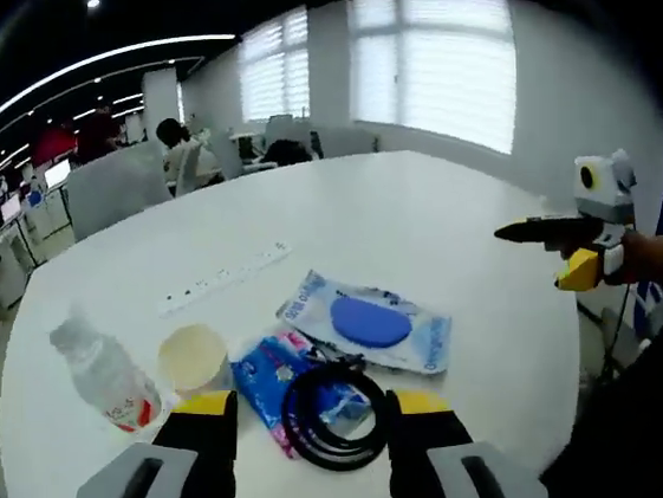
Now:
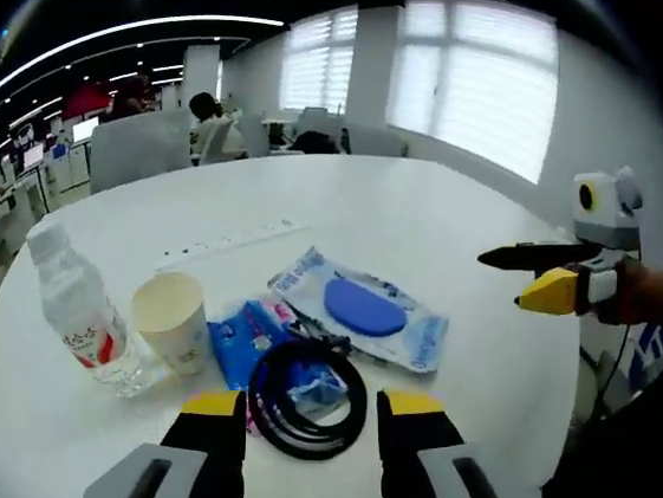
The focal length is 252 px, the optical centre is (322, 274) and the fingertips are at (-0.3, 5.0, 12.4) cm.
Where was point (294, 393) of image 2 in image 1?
[325, 416]
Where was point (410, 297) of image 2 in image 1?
[411, 303]
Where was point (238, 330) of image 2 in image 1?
[259, 366]
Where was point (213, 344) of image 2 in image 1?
[238, 383]
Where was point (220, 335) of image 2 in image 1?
[243, 373]
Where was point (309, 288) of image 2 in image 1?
[315, 311]
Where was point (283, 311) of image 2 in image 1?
[296, 339]
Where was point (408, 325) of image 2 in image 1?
[413, 331]
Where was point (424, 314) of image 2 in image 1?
[427, 316]
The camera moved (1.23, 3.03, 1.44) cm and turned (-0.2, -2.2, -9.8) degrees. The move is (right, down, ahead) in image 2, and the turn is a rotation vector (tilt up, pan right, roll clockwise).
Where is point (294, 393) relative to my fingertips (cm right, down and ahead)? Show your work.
Same point in image 1: (325, 416)
Lens distortion: too large to triangulate
Depth ≈ 19.4 cm
Right of the camera ≈ -2.3 cm
Down from the camera ≈ 10.0 cm
From the fingertips = (right, down, depth) - fingertips = (-2.3, 10.0, 19.4) - (-0.3, 5.0, 12.4) = (-2.0, 5.0, 7.0) cm
Between the fingers? no
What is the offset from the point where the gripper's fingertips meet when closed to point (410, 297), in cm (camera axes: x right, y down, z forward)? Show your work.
Same point in image 1: (411, 303)
Lens distortion: too large to triangulate
Depth ≈ 34.0 cm
Right of the camera ≈ 12.6 cm
Down from the camera ≈ 3.2 cm
From the fingertips = (right, down, depth) - fingertips = (12.6, 3.2, 34.0) - (-0.3, 5.0, 12.4) = (12.9, -1.8, 21.6) cm
Between the fingers? no
